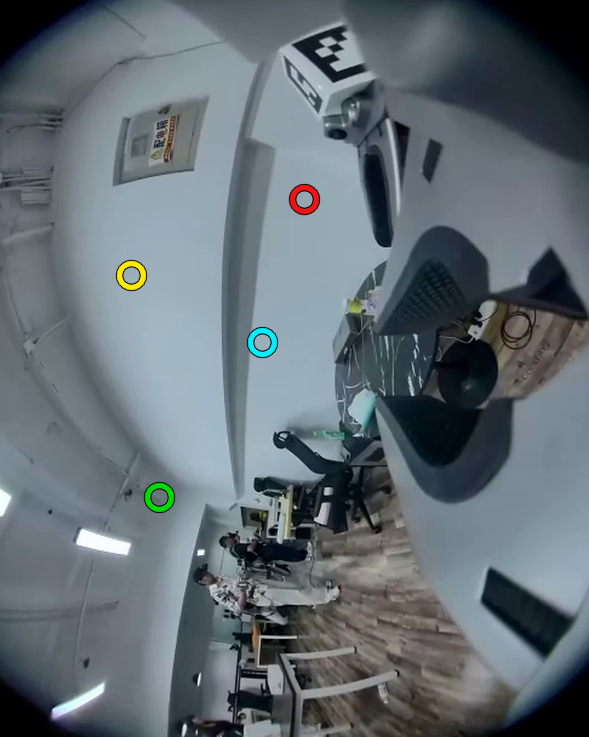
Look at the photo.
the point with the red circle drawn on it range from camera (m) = 0.74
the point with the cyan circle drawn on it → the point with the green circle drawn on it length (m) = 3.94
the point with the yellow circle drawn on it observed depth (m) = 0.81
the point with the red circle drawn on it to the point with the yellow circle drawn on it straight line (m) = 1.08
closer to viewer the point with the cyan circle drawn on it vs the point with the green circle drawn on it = point with the cyan circle drawn on it
